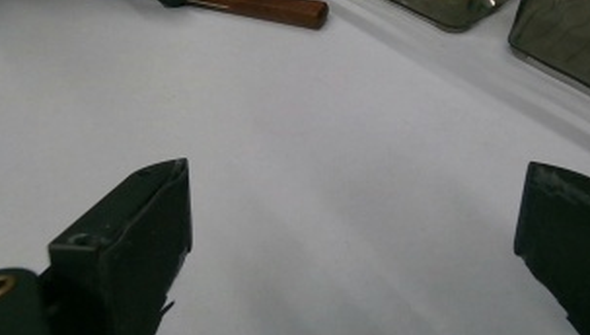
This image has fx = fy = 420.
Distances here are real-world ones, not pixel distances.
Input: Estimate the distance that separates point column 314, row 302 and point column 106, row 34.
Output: 7.9 inches.
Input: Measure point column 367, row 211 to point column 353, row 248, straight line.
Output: 0.6 inches.
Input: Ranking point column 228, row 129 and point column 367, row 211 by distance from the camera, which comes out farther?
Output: Point column 228, row 129.
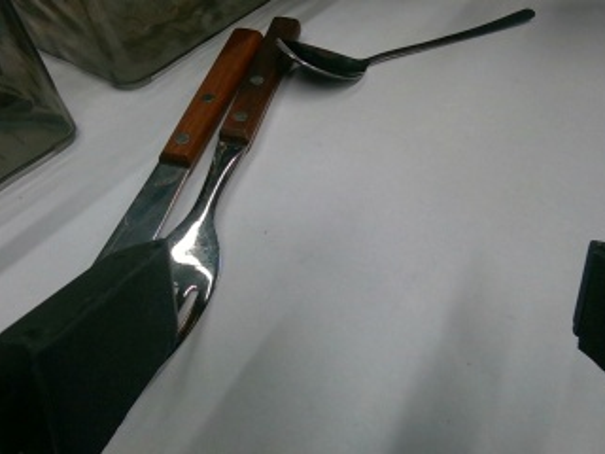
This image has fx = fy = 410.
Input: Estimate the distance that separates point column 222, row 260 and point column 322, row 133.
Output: 3.0 inches.
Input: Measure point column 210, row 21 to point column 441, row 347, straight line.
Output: 7.7 inches.
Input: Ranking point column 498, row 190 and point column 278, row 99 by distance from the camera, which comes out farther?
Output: Point column 278, row 99.
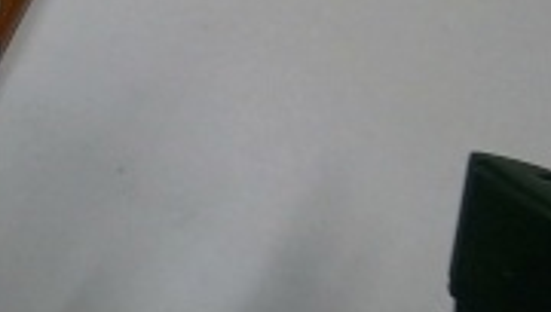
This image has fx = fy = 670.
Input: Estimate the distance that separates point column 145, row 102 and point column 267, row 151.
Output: 1.3 inches.
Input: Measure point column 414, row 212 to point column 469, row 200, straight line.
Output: 2.7 inches.
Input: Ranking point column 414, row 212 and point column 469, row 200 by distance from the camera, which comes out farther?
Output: Point column 414, row 212.
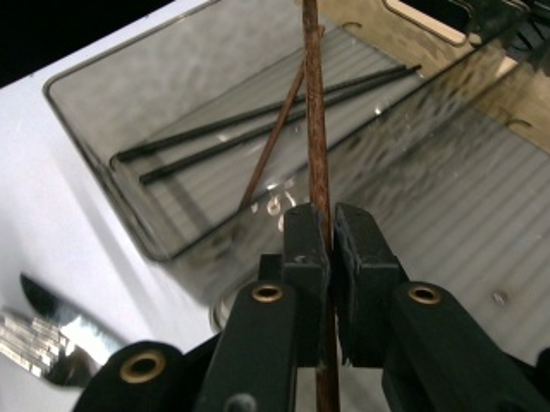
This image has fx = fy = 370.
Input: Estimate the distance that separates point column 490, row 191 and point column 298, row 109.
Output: 6.0 inches.
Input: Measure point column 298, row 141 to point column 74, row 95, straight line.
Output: 6.0 inches.
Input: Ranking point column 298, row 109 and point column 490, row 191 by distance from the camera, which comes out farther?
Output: Point column 298, row 109.
